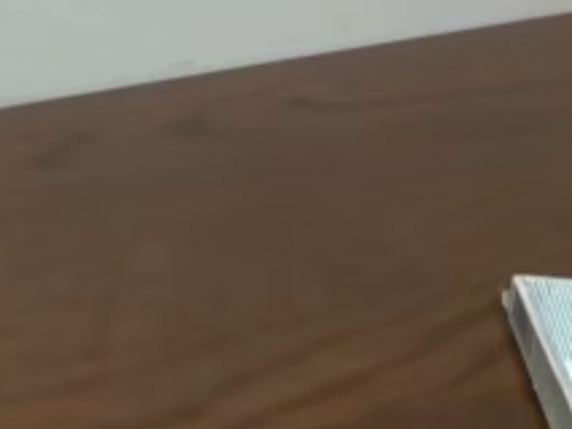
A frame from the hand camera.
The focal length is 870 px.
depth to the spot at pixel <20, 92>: 58.7 centimeters
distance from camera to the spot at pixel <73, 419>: 33.6 centimeters
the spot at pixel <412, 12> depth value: 63.2 centimeters
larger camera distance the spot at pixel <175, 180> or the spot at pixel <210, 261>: The spot at pixel <175, 180>
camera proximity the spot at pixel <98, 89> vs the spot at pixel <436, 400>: The spot at pixel <436, 400>
